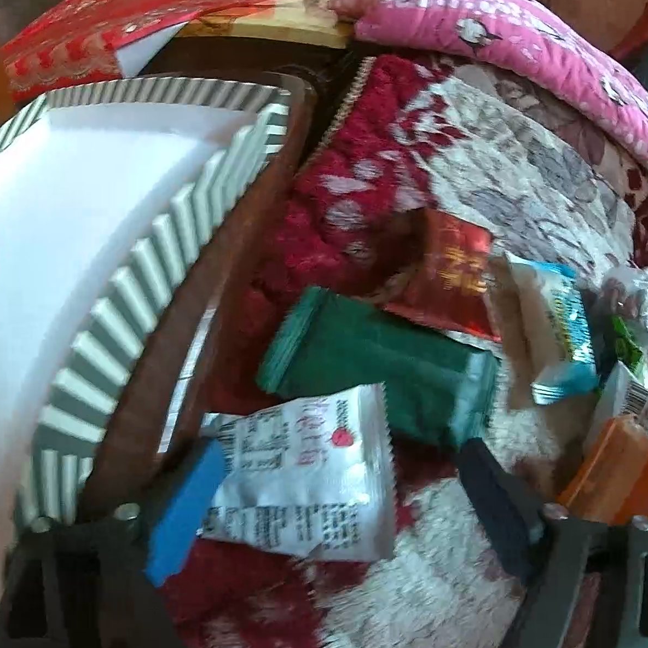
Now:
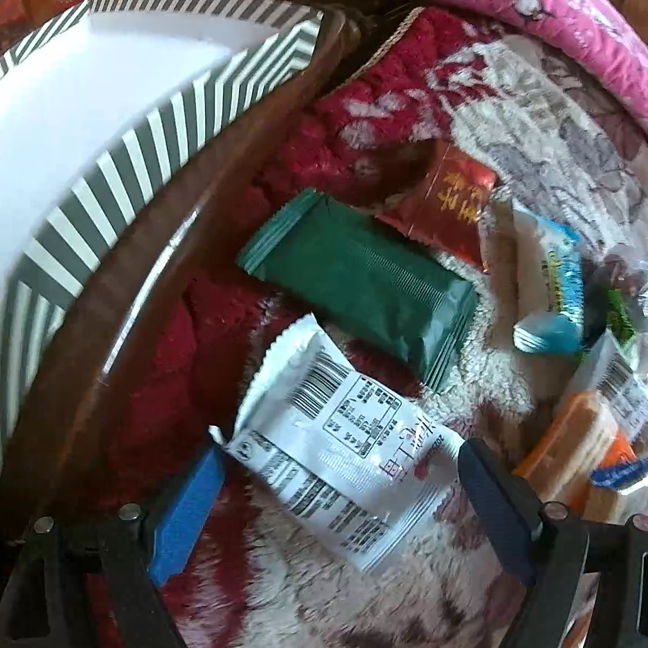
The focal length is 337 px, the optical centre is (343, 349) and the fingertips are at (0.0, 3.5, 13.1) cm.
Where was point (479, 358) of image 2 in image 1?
[505, 423]
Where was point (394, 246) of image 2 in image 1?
[406, 335]
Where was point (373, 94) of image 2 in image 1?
[348, 163]
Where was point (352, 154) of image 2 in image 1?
[344, 237]
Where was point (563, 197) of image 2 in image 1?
[549, 228]
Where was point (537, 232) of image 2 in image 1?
[537, 281]
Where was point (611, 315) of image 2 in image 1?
[618, 342]
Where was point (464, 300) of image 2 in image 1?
[485, 375]
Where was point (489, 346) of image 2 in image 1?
[512, 409]
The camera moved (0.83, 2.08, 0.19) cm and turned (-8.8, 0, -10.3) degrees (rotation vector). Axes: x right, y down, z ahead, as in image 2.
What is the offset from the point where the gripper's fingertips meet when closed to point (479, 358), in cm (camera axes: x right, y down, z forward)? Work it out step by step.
Match in image 1: (505, 423)
Lens distortion: too large to triangulate
Depth: about 14.0 cm
Right of the camera: about 6.0 cm
Down from the camera: about 0.4 cm
Offset = (right, down, depth) - fingertips = (6.0, 0.4, 14.0) - (0.0, 3.5, 13.1) = (6.0, -3.1, 0.9) cm
Is that point where the fingertips would close? no
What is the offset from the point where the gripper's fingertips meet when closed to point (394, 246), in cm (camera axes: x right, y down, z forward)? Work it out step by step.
Match in image 1: (406, 335)
Lens distortion: too large to triangulate
Depth: about 13.7 cm
Right of the camera: about 2.2 cm
Down from the camera: about -4.3 cm
Offset = (right, down, depth) - fingertips = (2.2, -4.3, 13.7) - (0.0, 3.5, 13.1) = (2.2, -7.8, 0.6) cm
Is that point where the fingertips would close? no
